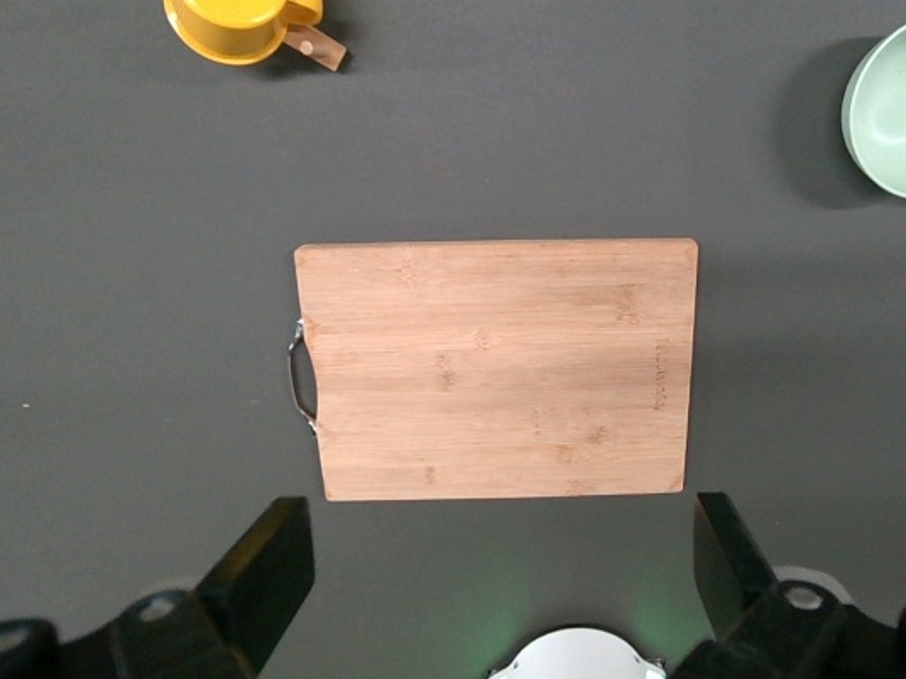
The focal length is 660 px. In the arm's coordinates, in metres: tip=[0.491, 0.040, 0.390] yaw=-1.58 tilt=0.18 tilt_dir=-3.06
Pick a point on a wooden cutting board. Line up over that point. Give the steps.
Wooden cutting board: pixel (491, 370)
Spot straight below the gripper: (525, 241)
Error right in the picture: about -0.032 m
Error up in the picture: about -0.113 m
Picture right, in the arm's axes = (cos(yaw), sin(yaw)) = (cos(-1.58), sin(-1.58)) = (-0.009, -1.000)
Picture up, in the arm's axes = (-sin(yaw), cos(yaw)) = (1.000, -0.009)
Move = error right * picture right + error up * picture up = -0.032 * (-0.009, -1.000) + (-0.113) * (1.000, -0.009) = (-0.113, 0.033) m
New position = tip + move = (0.491, 0.040) + (-0.113, 0.033) = (0.378, 0.073) m
Distance to move = sqrt((-0.113)^2 + 0.033^2) = 0.118 m
Lined up before moving (within 0.02 m)? 0.118 >= 0.02, so no
